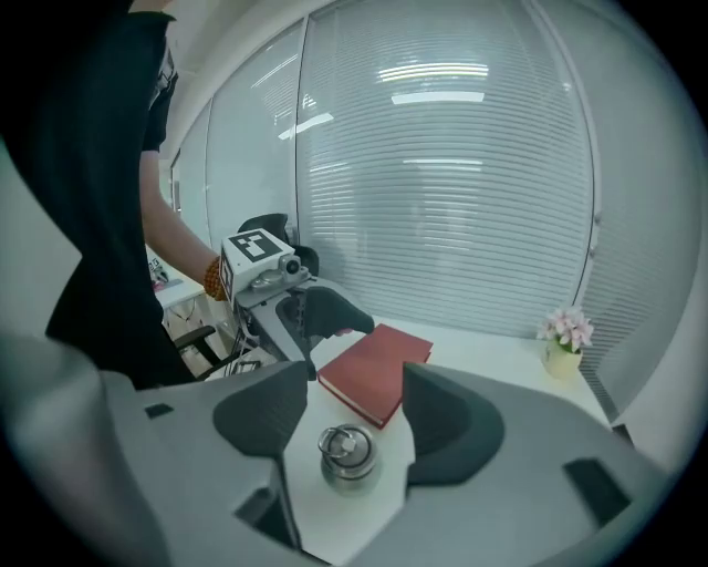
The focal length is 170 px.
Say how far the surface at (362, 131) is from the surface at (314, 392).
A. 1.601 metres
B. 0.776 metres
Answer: B
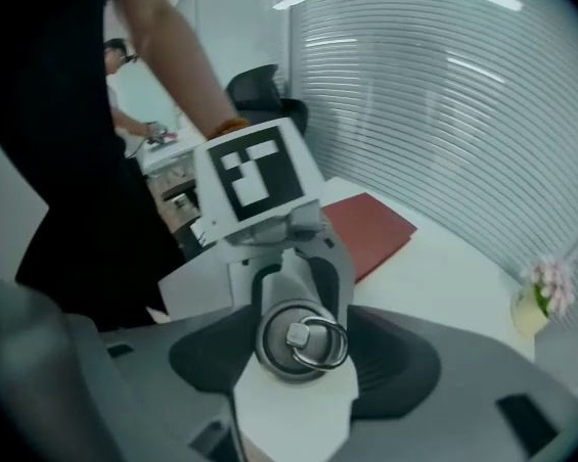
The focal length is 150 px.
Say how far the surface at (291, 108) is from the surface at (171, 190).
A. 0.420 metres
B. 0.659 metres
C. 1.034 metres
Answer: B
